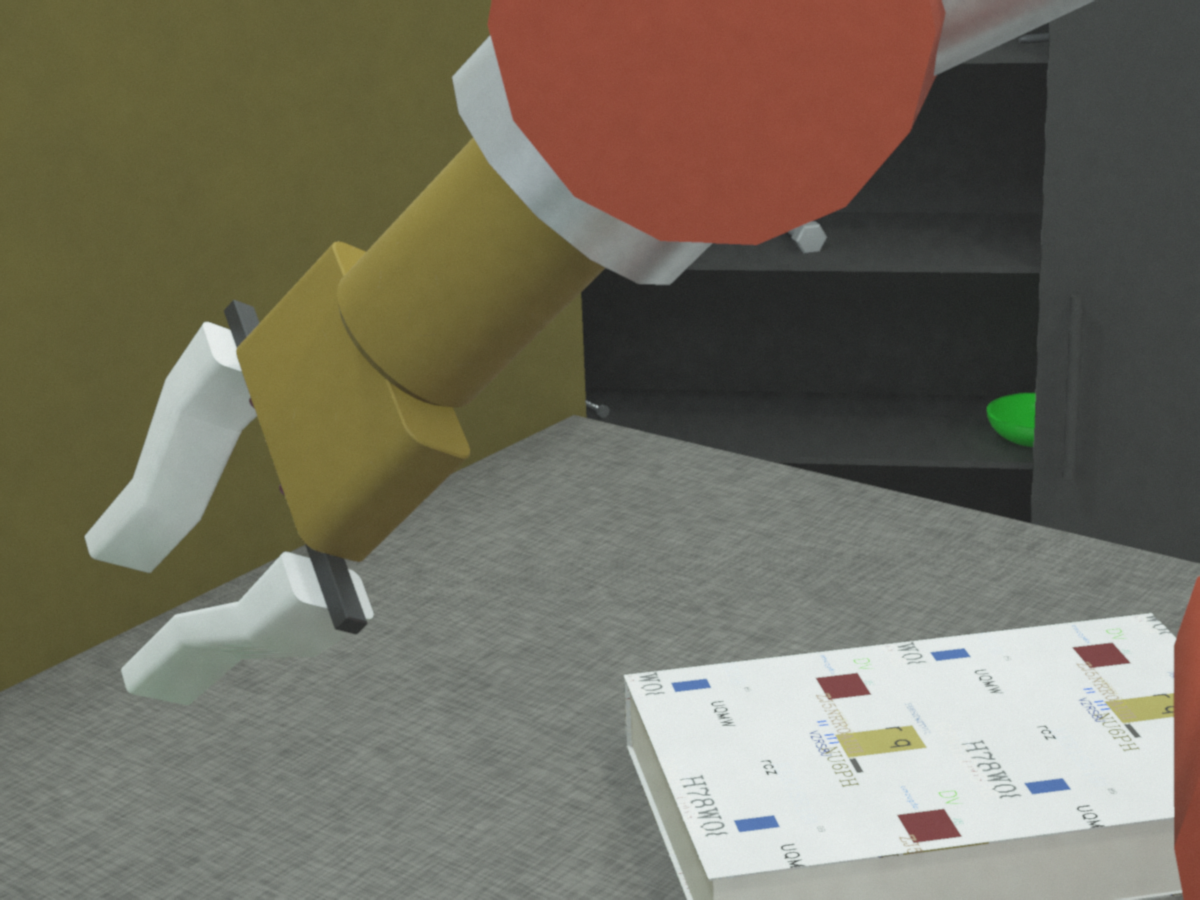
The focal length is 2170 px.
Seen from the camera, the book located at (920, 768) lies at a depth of 32.9 in.
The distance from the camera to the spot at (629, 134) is 20.3 in.
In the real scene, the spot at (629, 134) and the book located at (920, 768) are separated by 15.5 in, point to point.
